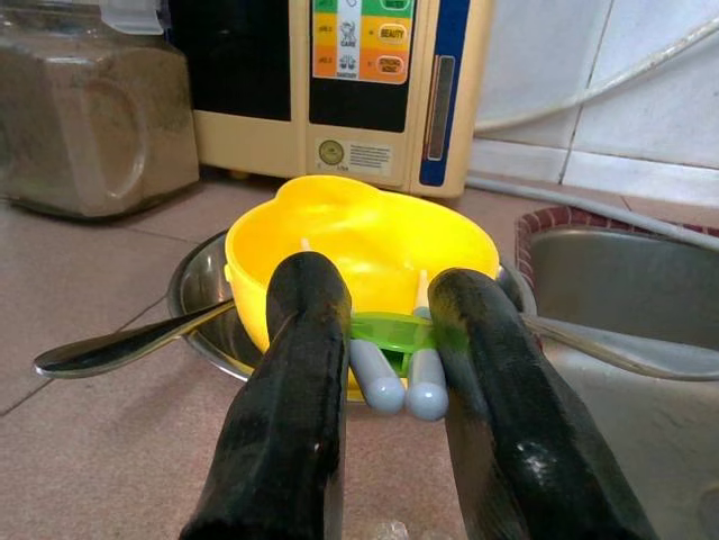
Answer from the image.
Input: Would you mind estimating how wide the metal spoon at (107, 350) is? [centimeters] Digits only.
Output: 1.1
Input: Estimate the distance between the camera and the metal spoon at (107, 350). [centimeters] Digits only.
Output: 14.8
